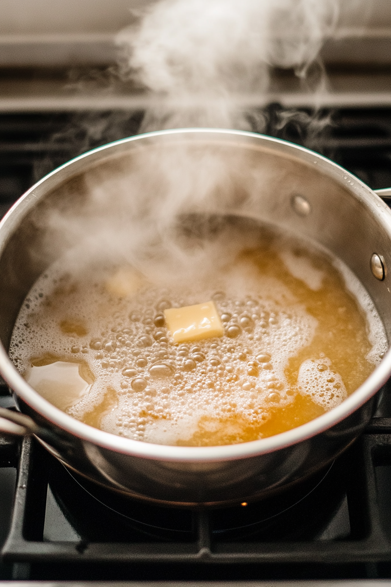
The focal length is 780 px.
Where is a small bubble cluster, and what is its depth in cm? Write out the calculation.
Location: (321, 382)
Opposite edges: (303, 363), (339, 403)
Span in pixels = sqrt((339 - 303)**2 + (403 - 363)**2) = 54 px
Real span ~ 2.9 cm
Depth = focal length * real span / span in pixels = 780 * 2.9 / 54 = 41.9 cm
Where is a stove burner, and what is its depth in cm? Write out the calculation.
Location: (182, 523)
Opposite edges: (63, 512), (332, 512)
Span in pixels = 332 - 63 = 269 px
Real span ~ 12.7 cm
Depth = focal length * real span / span in pixels = 780 * 12.7 / 269 = 36.8 cm
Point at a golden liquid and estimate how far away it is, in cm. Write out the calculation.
Location: (221, 364)
Opposite edges: (10, 352), (385, 340)
Span in pixels = sqrt((385 - 10)**2 + (352 - 340)**2) = 375 px
Real span ~ 20.9 cm
Depth = focal length * real span / span in pixels = 780 * 20.9 / 375 = 43.5 cm
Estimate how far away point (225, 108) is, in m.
0.522
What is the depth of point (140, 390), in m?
0.415
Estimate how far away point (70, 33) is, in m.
0.520
